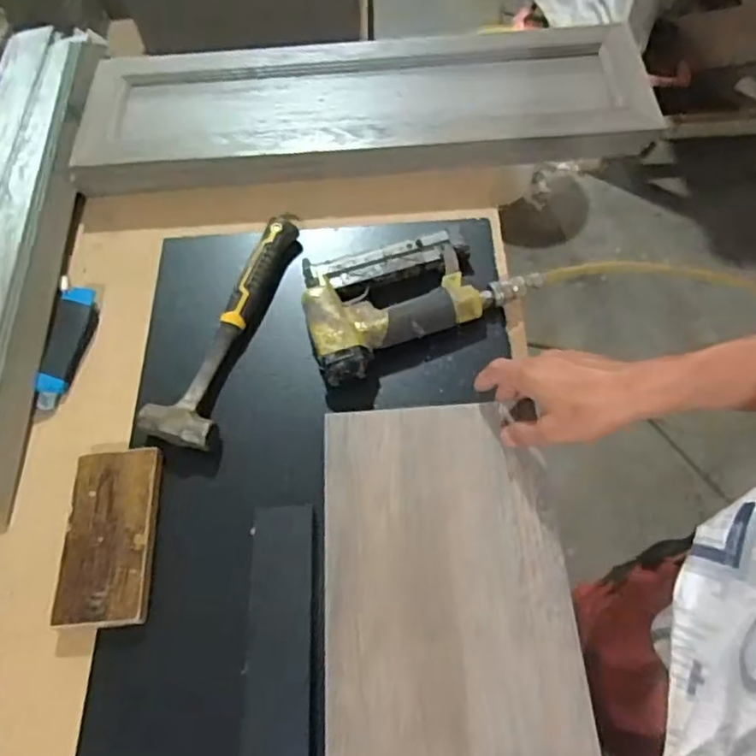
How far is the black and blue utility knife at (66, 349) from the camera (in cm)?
64.9
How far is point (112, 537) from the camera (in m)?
0.539
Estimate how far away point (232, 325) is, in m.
0.624
